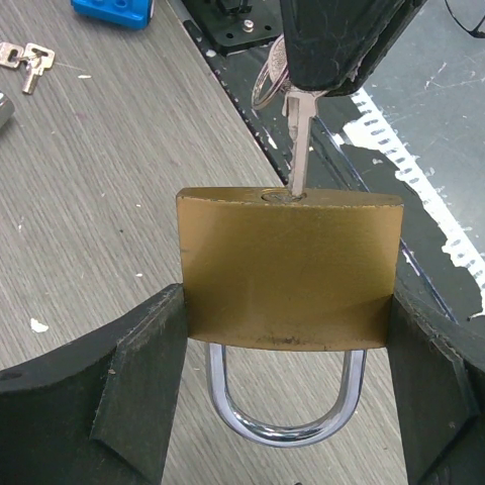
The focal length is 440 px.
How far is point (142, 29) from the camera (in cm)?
35.4
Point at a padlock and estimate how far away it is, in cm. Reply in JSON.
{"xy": [288, 258], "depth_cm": 12.7}
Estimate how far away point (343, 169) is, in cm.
36.8
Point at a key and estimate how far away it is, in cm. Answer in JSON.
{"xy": [5, 53], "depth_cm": 30.2}
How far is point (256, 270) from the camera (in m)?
0.129
